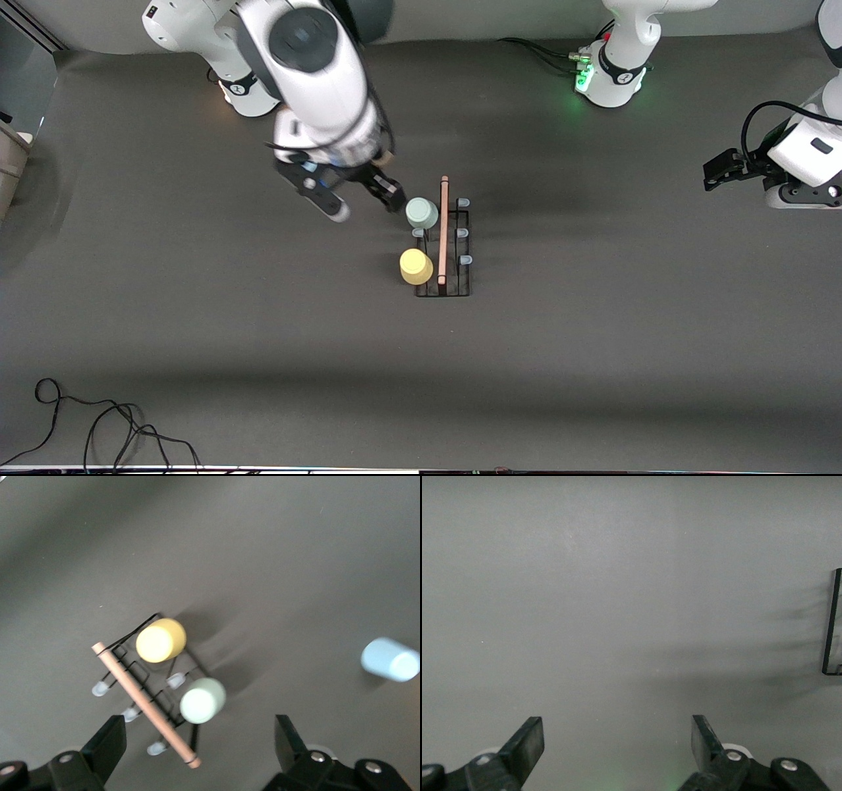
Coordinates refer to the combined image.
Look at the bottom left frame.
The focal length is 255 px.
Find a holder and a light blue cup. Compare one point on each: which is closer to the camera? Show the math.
Holder: pixel (129, 647), depth ≈ 54.8 cm
Light blue cup: pixel (390, 661), depth ≈ 48.2 cm
Comparison: 48.2 < 54.8
Answer: light blue cup
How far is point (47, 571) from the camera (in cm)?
51.7
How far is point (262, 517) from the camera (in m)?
0.50
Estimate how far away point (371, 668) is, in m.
0.55
